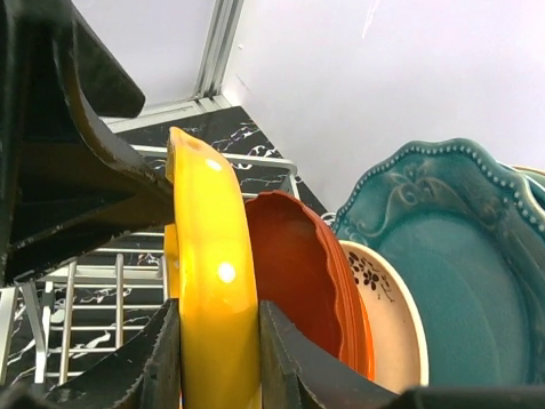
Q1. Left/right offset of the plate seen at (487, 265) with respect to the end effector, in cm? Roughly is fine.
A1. Close to 13 centimeters to the right.

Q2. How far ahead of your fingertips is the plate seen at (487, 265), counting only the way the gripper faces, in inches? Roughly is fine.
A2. I'd say 2 inches.

